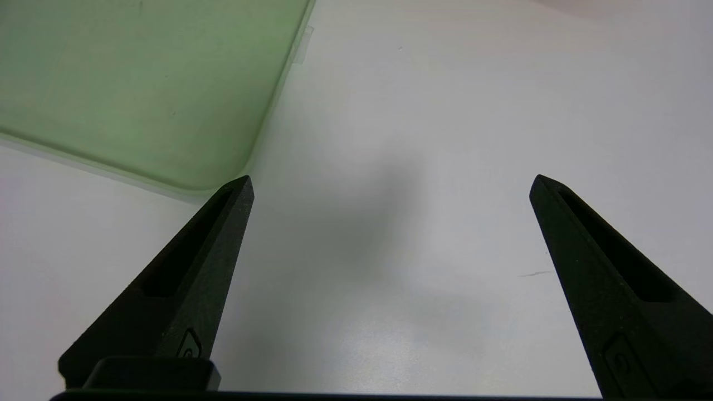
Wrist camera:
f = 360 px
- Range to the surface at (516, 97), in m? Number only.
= 0.267
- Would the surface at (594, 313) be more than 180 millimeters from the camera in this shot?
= Nope.
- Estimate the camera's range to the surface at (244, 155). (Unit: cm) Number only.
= 23.1
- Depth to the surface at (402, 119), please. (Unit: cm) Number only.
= 25.1
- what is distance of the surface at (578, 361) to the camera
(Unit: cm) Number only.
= 23.4
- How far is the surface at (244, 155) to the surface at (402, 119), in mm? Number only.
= 109
